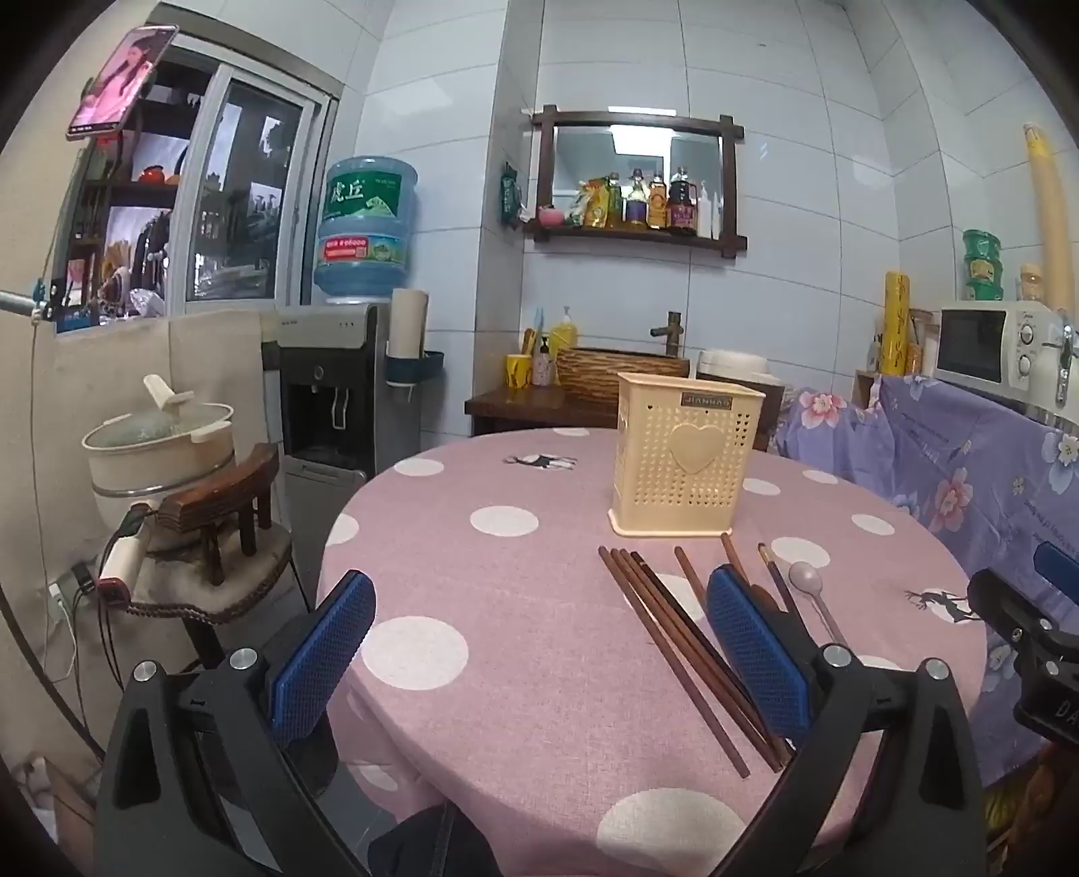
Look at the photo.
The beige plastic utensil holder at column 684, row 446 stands 0.152 meters high.
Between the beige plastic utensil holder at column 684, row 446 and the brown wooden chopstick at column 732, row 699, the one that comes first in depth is the brown wooden chopstick.
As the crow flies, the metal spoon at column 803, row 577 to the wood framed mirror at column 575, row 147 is 1.562 meters.
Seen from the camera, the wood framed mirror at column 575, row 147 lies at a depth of 1.235 meters.
